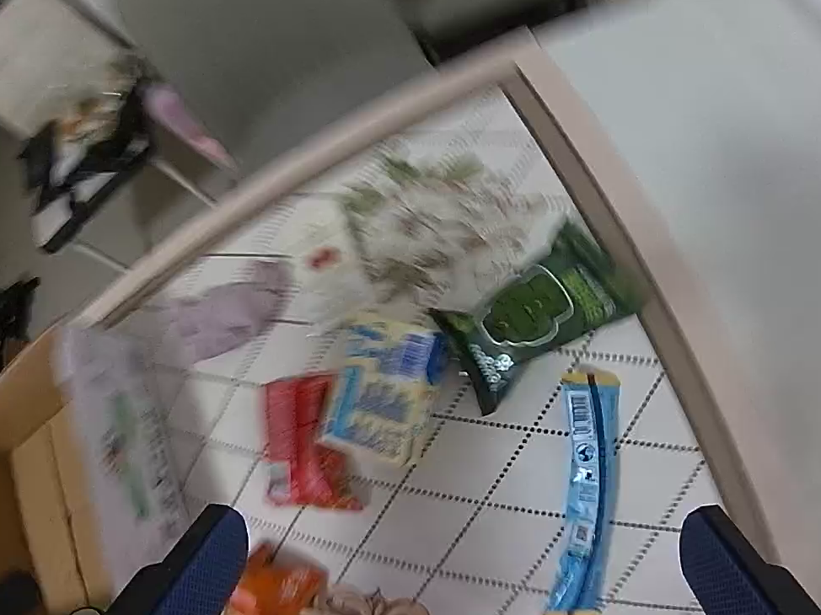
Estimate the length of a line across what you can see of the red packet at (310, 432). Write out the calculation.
Physical size ~ 9.6 cm
Endpoints: (308, 375), (314, 505)
Apparent size = sqrt((314 - 308)**2 + (505 - 375)**2) = 130 px
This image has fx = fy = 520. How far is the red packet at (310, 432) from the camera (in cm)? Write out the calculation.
Distance from the camera = focal length * physical size / apparent size = 520 * 9.6 / 130 = 38.4 cm
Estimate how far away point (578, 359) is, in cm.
35.4
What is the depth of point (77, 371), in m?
0.34
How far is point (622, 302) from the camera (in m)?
0.34
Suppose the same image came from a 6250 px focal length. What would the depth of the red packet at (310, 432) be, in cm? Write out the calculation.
Distance from the camera = focal length * physical size / apparent size = 6250 * 9.6 / 130 = 461.5 cm
